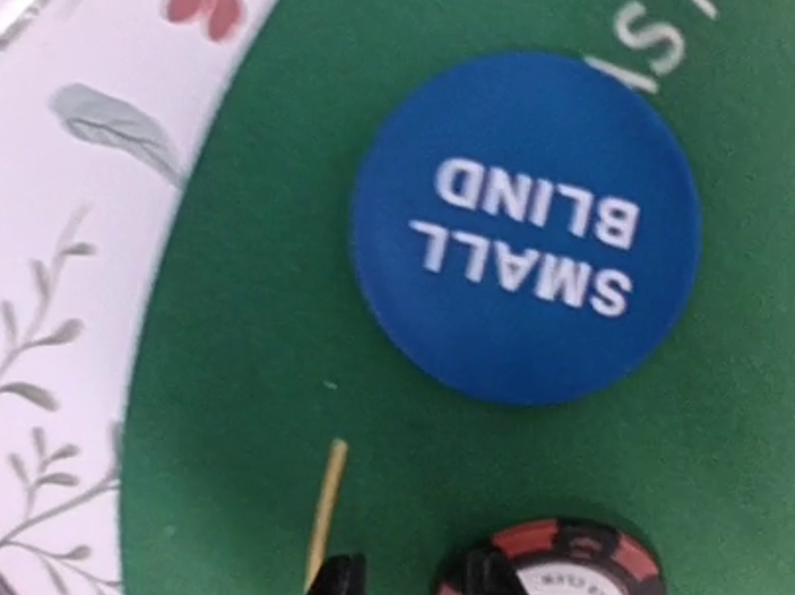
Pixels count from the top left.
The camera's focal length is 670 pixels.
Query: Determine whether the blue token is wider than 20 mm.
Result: yes
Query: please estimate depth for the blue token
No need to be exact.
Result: 89 mm
